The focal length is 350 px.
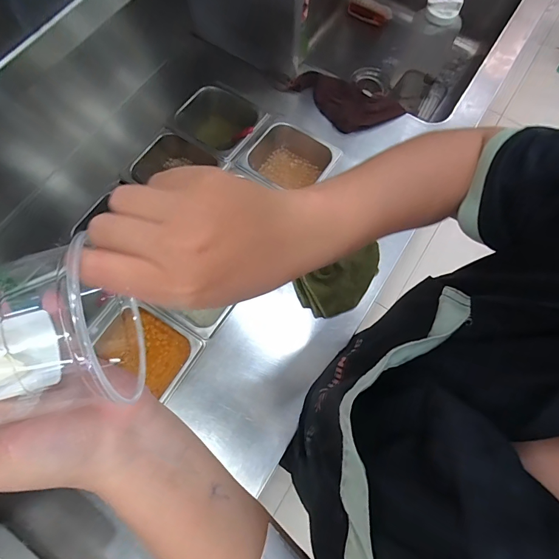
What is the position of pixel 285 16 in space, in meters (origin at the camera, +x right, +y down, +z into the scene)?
(0.012, -0.543, 0.731)

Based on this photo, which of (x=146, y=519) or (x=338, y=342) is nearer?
(x=146, y=519)

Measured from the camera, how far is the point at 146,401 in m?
0.219

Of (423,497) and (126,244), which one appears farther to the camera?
(423,497)

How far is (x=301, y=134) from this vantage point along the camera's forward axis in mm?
763

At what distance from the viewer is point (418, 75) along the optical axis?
40.54 inches

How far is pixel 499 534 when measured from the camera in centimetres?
14.0

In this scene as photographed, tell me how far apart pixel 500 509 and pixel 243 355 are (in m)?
0.497

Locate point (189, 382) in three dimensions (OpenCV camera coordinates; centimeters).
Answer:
(-15.4, 17.5, 60.4)

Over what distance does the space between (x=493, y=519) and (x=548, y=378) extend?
0.243 ft

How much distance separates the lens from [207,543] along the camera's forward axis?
0.223 metres

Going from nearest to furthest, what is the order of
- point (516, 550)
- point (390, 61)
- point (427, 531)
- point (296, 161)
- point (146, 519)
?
point (516, 550), point (427, 531), point (146, 519), point (296, 161), point (390, 61)

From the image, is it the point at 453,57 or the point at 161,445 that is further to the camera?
the point at 453,57

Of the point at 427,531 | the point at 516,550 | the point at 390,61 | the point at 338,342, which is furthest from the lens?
the point at 390,61

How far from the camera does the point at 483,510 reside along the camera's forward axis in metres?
0.146

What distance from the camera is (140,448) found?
20.2 cm

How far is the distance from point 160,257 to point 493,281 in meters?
0.216

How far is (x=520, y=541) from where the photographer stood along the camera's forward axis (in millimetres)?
137

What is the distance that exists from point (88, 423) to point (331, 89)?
80.3cm

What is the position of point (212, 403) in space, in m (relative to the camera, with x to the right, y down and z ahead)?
(-0.112, 0.207, 0.593)

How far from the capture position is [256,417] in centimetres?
59.0

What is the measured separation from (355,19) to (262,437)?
1.395 metres

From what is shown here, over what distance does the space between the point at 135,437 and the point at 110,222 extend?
4.79 inches
